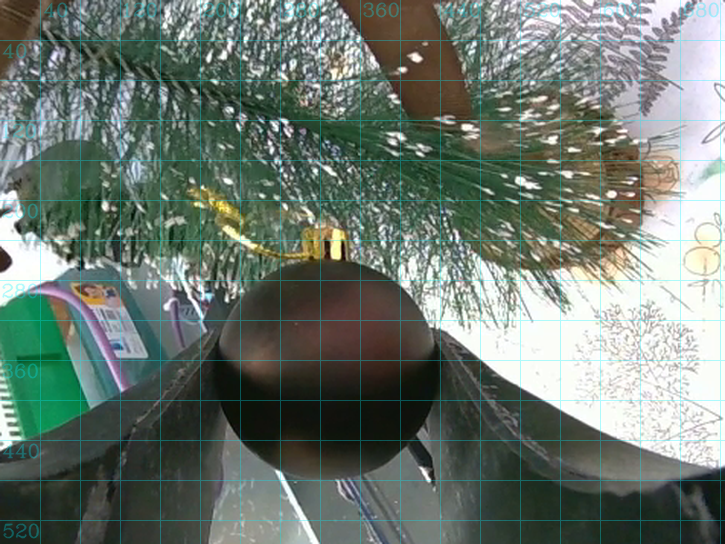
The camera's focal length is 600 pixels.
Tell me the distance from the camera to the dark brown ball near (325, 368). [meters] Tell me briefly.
Somewhere near 0.118m.

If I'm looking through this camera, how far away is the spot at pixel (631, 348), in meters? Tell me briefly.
It's about 0.255m away.

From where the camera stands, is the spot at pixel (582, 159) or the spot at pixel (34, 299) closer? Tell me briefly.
The spot at pixel (582, 159) is closer.

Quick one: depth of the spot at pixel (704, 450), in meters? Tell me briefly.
Approximately 0.235m.

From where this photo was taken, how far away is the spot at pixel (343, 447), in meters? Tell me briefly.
Looks like 0.121m.

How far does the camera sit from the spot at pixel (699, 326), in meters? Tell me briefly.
I'd say 0.235m.

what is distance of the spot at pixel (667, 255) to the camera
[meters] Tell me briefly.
Looks like 0.243m.

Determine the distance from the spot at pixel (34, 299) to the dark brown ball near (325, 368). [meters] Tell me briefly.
Straight line: 0.581m.

